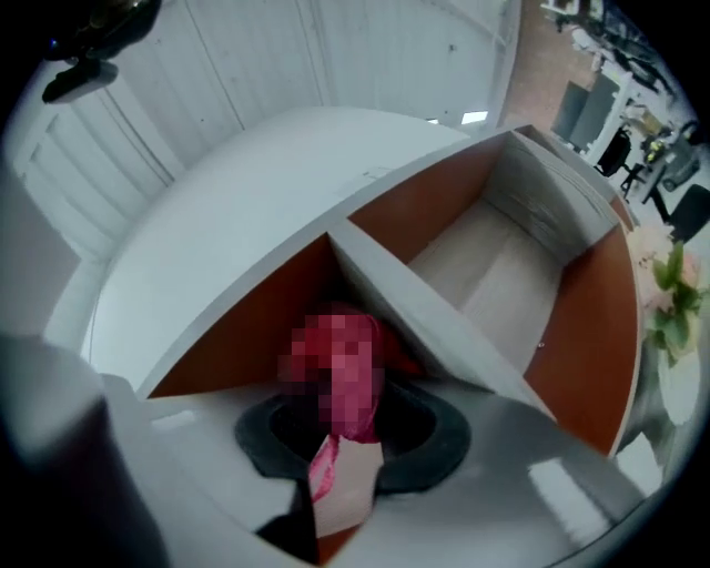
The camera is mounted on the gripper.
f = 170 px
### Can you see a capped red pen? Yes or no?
no

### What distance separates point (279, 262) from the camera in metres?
0.073

